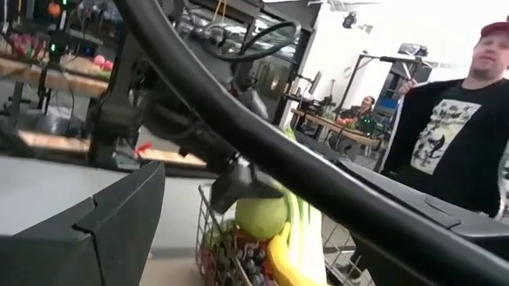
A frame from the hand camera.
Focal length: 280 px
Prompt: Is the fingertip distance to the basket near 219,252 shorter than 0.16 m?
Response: No

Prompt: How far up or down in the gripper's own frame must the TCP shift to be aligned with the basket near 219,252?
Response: 0.232 m down

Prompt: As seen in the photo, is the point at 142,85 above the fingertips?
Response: Yes

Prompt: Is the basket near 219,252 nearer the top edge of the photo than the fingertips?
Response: No

